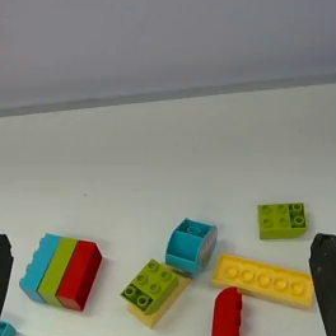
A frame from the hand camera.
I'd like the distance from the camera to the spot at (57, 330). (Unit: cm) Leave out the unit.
48.7
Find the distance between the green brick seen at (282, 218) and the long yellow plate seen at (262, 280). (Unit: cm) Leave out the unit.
6.7
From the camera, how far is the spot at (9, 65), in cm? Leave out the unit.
66.5
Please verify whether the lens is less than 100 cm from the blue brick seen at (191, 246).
yes
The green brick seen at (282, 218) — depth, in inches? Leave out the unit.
19.9
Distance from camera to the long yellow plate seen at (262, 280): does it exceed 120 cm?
no
